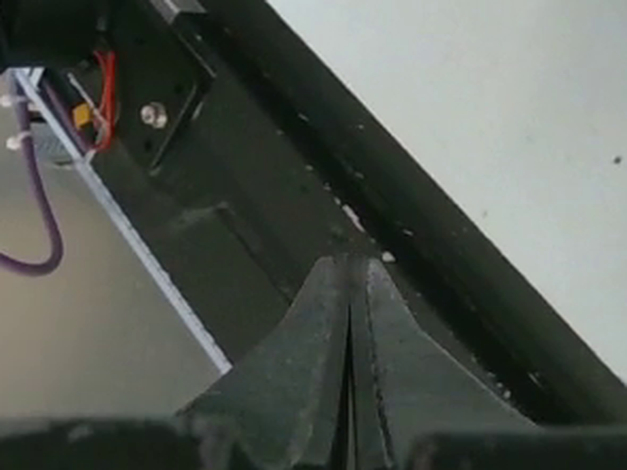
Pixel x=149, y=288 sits 0.49 metres from the camera.
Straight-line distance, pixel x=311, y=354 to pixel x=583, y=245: 0.24 metres.
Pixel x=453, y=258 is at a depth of 0.36 metres.
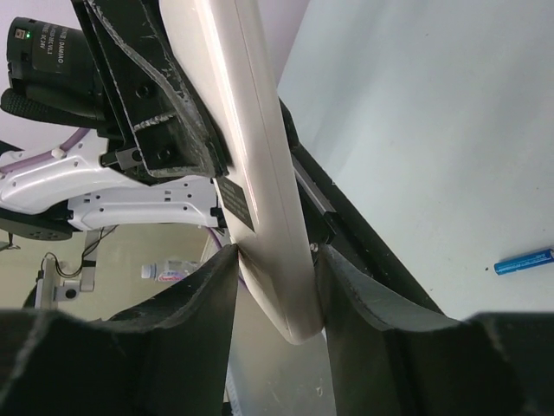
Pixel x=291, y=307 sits 0.12 metres from the camera.
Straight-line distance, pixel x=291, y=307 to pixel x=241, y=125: 0.07 metres.
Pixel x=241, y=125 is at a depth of 0.10 metres.
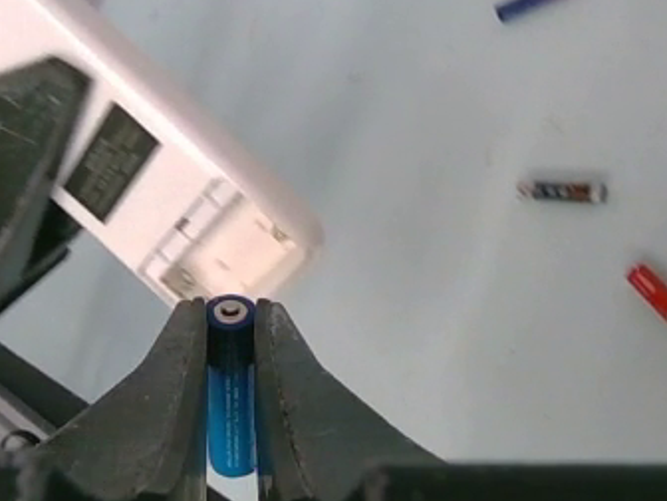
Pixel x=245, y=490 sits 0.47 metres from the camera.
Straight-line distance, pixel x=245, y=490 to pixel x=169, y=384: 0.39 metres.
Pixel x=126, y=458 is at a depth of 0.08 metres.
